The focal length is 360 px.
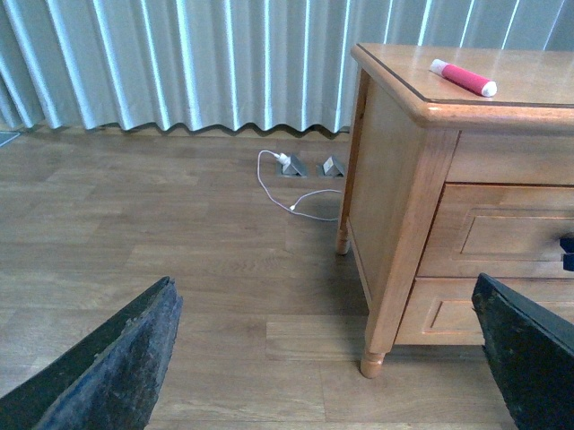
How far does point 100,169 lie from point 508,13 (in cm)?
166.9

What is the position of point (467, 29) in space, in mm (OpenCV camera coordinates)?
(726, -768, 1420)

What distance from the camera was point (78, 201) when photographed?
116.0 centimetres

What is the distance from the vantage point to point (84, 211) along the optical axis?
43.76 inches

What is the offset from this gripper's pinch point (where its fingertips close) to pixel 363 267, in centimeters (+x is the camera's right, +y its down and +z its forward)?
(14.1, 7.5, 60.5)

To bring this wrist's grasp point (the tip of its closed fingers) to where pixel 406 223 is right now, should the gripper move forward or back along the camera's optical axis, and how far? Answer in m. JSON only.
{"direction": "forward", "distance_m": 0.343}

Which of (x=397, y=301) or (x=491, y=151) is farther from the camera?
(x=397, y=301)

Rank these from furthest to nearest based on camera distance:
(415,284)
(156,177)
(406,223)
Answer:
(156,177), (415,284), (406,223)

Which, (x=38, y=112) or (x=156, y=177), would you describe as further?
(x=38, y=112)

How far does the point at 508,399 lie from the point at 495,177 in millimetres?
387

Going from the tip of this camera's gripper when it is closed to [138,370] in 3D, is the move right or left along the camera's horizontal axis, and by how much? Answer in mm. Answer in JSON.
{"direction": "left", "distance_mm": 44}

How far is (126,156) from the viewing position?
1465 mm

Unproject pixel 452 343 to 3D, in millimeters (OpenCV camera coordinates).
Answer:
(276, 206, 592)

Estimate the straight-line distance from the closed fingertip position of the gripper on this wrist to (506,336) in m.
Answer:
0.05

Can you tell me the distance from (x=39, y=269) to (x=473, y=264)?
0.97 meters

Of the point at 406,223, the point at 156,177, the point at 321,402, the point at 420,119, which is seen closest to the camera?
the point at 420,119

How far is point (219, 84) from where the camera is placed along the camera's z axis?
1.57m

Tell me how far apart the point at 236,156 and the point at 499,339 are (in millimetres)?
1455

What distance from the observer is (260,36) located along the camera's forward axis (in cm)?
143.3

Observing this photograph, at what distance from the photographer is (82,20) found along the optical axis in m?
1.37

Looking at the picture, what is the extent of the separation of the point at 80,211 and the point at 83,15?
2.666 ft

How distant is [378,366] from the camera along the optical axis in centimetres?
64.2

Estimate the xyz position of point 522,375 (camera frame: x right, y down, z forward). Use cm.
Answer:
(5.3, 3.5, 8.0)

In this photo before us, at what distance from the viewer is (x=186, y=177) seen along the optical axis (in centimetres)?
132.1

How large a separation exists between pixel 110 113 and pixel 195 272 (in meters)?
1.10

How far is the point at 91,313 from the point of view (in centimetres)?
78.2

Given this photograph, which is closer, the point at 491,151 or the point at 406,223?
the point at 491,151
